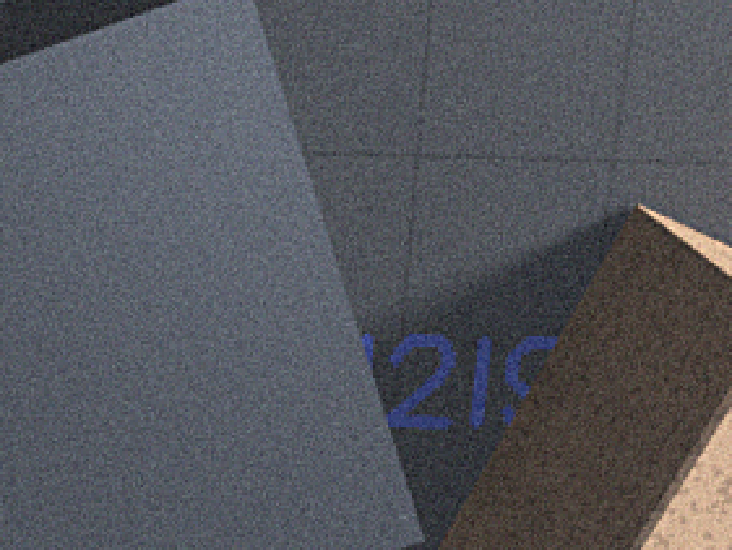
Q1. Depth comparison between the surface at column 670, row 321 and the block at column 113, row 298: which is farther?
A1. The surface at column 670, row 321

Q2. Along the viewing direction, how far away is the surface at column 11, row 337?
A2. 138 mm

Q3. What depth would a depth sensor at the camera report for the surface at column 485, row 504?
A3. 219 mm

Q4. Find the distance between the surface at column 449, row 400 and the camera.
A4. 222 mm

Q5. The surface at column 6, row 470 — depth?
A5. 142 mm

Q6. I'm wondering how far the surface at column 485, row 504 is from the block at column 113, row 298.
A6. 96 mm

